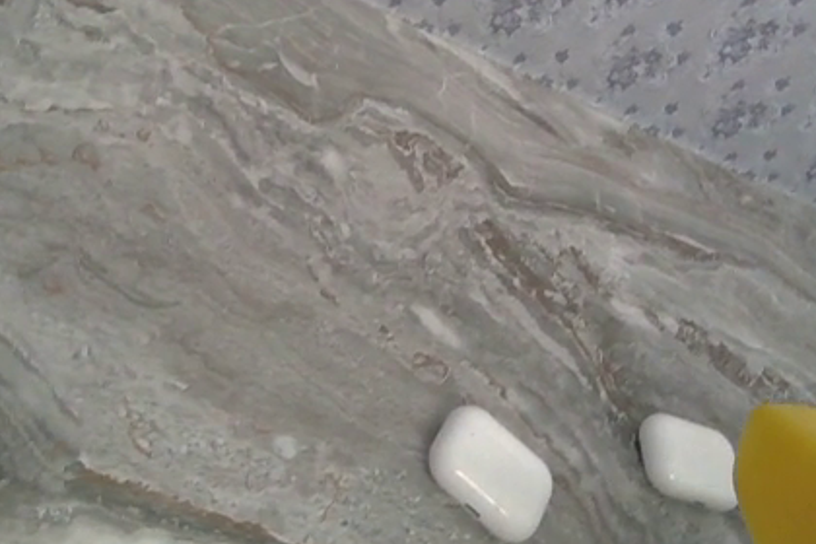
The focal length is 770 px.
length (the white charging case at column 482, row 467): 60 millimeters
